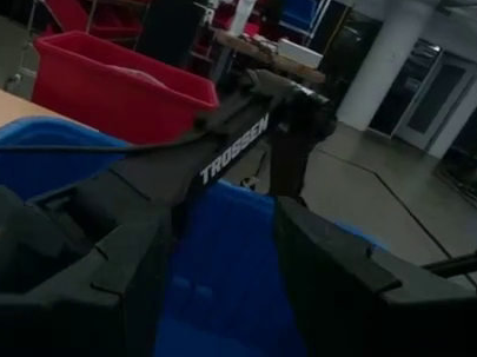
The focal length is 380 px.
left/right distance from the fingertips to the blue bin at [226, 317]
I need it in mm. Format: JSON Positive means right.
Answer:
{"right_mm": 37}
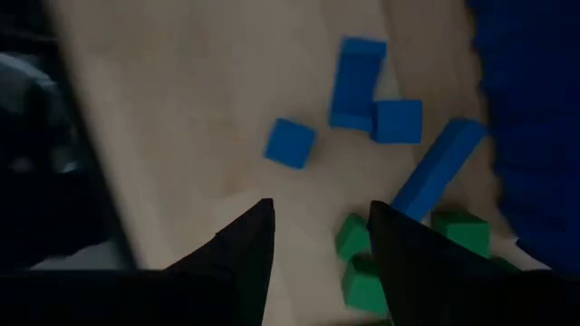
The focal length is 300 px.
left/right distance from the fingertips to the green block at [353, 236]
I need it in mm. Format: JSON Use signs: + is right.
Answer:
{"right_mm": 34}
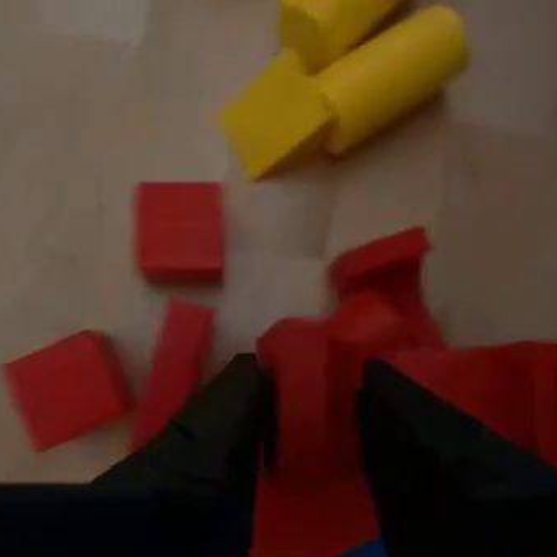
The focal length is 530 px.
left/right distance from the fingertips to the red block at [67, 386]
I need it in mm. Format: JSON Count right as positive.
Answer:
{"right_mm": -68}
